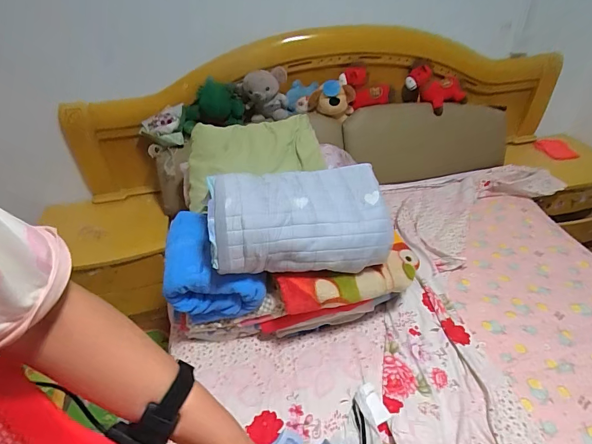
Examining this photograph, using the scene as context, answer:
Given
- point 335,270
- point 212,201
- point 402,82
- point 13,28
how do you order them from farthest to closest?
point 402,82 > point 13,28 > point 335,270 > point 212,201

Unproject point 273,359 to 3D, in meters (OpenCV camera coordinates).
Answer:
(-0.061, 0.379, 1.028)

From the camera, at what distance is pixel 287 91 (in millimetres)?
1465

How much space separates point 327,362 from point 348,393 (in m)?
0.102

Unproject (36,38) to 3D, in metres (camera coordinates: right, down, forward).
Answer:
(-0.896, -0.635, 1.290)

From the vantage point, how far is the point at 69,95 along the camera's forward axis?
139.6 centimetres

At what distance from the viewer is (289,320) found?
102.9cm

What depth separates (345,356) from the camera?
3.374 feet

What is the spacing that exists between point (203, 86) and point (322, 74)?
19.82 inches

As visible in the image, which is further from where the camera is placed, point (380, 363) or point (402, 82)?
point (402, 82)

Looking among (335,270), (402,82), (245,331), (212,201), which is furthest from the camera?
(402,82)

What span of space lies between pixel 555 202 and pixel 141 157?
1.825 metres

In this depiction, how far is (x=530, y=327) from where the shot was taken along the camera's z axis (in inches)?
42.54

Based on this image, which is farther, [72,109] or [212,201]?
[72,109]

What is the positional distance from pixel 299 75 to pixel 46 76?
953mm

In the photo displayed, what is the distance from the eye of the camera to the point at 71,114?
4.661 feet

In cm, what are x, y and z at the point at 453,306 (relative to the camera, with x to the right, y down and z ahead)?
(48.2, 25.7, 113.4)

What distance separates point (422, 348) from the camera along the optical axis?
101.8 centimetres

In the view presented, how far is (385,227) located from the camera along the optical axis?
891 mm

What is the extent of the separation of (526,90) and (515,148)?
27.9cm

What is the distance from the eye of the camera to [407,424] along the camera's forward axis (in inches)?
34.20

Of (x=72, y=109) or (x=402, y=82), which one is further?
(x=402, y=82)

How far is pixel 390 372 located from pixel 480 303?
1.312 ft
